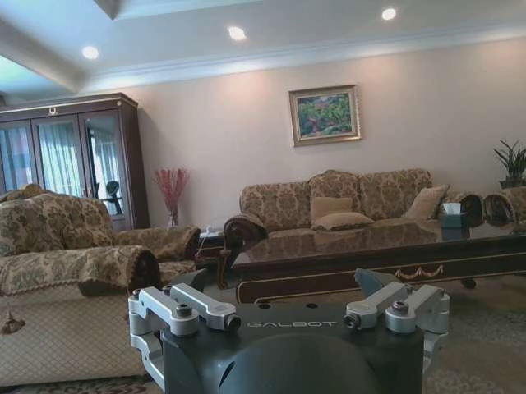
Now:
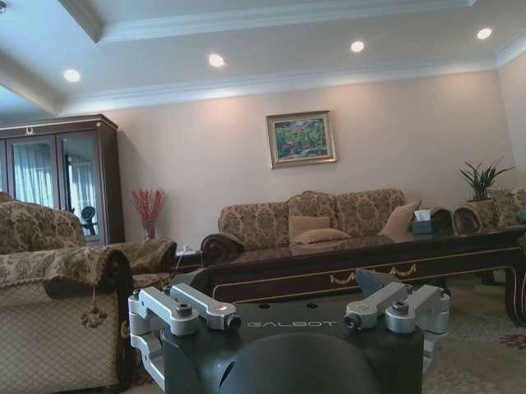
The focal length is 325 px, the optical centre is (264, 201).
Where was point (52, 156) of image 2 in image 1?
[75, 135]
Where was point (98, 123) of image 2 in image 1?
[118, 102]
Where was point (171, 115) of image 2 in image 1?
[191, 91]
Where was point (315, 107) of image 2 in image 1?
[340, 81]
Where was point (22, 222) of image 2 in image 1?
[53, 215]
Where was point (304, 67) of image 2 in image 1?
[330, 37]
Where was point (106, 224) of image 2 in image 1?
[131, 204]
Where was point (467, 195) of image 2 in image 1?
[499, 175]
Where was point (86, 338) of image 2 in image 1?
[119, 331]
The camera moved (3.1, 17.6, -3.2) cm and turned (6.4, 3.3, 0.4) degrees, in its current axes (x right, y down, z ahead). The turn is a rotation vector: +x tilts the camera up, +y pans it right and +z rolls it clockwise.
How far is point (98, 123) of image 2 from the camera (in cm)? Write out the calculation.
In image 1: (118, 102)
Lens distortion: small
With the camera's turn undone = (118, 102) rotated by (-6.4, -3.3, -0.4) degrees = (99, 139)
Shift in y = 139 − 123 = 16 px
Pixels from centre = 139 − 201 = -62 px
Depth = (focal length × move down − pixels from centre × move ahead) ÷ shift = (325 × 17.6 − (-62) × (-3.2)) ÷ 16 = (5720 − 198.4) ÷ 16 = 5521.6 ÷ 16 = 345.1 cm
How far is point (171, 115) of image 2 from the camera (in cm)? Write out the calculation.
In image 1: (191, 91)
Lens distortion: small
With the camera's turn undone = (191, 91) rotated by (-6.4, -3.3, -0.4) degrees = (173, 129)
Shift in y = 129 − 115 = 14 px
Pixels from centre = 129 − 201 = -72 px
Depth = (focal length × move down − pixels from centre × move ahead) ÷ shift = (325 × 17.6 − (-72) × (-3.2)) ÷ 14 = (5720 − 230.4) ÷ 14 = 5489.6 ÷ 14 = 392.1 cm
